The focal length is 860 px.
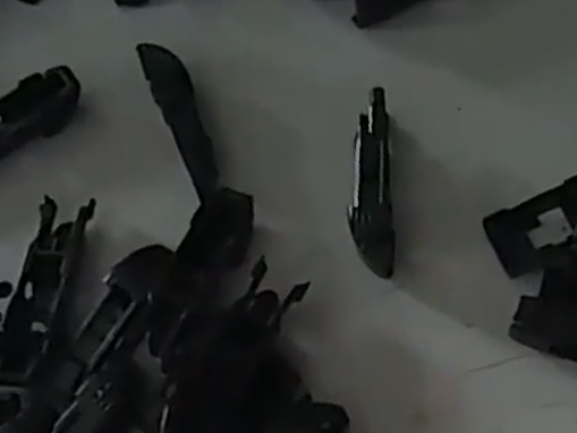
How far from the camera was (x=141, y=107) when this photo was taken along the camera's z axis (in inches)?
14.27

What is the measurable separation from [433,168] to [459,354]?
75 millimetres

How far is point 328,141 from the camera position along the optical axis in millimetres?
346

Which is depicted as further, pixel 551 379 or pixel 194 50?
pixel 194 50

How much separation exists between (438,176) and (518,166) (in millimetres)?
32

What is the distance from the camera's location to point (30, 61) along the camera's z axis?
0.385 meters

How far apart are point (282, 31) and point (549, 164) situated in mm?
128

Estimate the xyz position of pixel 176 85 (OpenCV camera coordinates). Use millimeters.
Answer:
(-44, -52, 347)

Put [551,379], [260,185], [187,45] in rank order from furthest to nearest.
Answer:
[187,45] → [260,185] → [551,379]

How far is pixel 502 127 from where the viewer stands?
1.114 ft

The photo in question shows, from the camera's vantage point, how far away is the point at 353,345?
309mm

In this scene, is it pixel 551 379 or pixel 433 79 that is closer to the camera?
pixel 551 379

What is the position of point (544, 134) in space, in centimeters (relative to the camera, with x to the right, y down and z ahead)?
(10.2, -3.3, 33.4)

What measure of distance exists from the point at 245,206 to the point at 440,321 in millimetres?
85

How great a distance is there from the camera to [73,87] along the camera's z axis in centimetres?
35.4

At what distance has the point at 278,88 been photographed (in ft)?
1.175

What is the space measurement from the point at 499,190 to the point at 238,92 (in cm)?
11.4

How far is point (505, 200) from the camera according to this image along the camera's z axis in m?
0.322

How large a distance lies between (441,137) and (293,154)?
6.0cm

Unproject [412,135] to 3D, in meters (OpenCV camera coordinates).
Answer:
(0.050, -0.033, 0.344)

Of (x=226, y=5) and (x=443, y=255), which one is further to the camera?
(x=226, y=5)

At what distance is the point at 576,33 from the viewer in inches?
13.92

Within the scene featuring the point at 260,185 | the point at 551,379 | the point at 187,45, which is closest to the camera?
the point at 551,379
